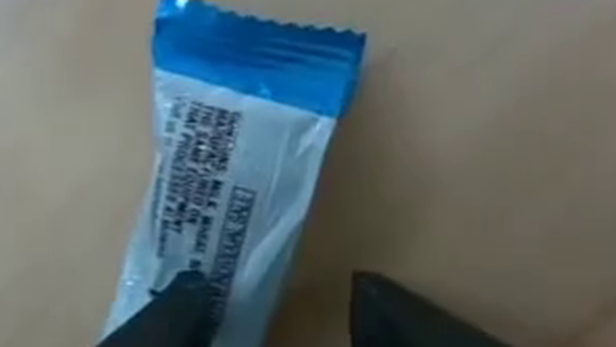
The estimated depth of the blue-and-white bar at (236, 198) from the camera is 9.6 centimeters.
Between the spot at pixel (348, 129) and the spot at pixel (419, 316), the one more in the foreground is the spot at pixel (419, 316).
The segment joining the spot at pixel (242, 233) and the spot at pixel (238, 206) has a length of 0.4 centimeters.
